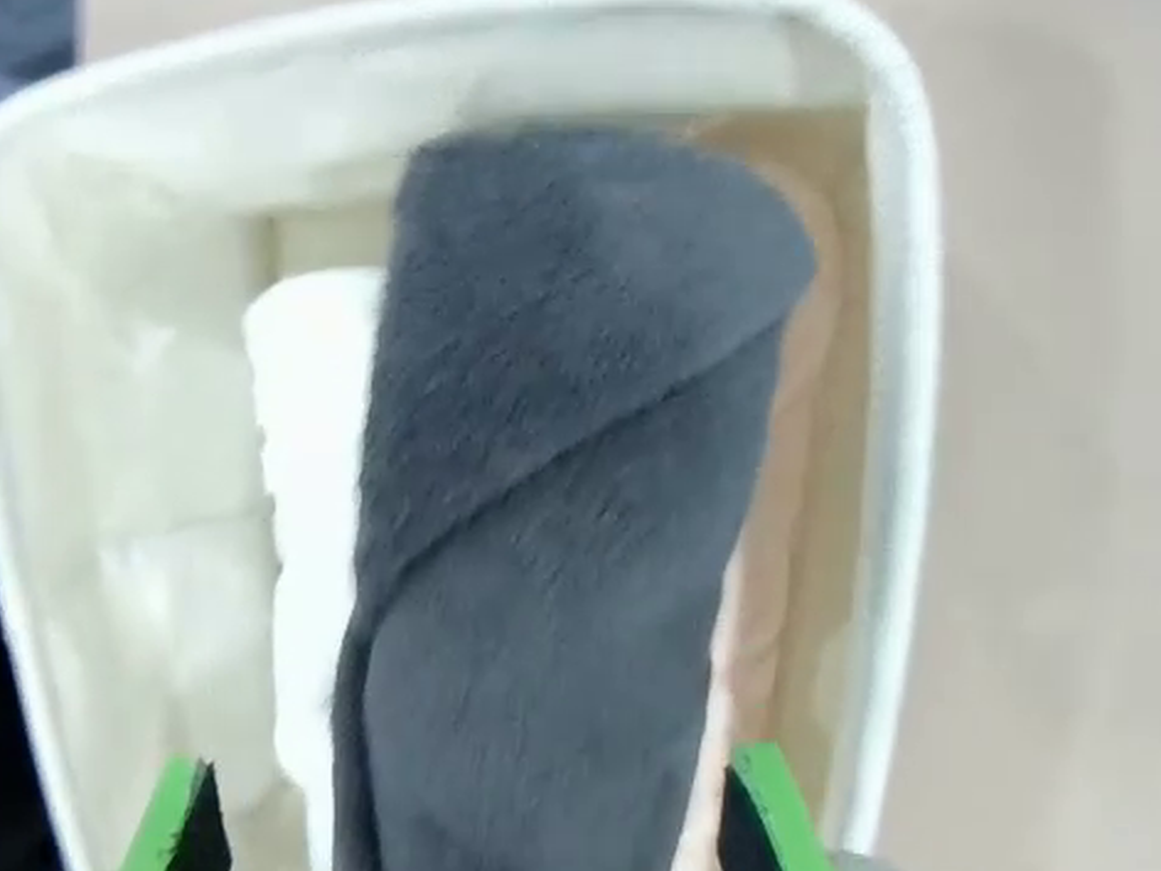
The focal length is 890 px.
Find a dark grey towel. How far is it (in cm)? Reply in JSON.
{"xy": [571, 559], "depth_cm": 15.0}
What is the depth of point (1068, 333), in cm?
22.7
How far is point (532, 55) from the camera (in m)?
0.16
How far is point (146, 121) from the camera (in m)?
0.19
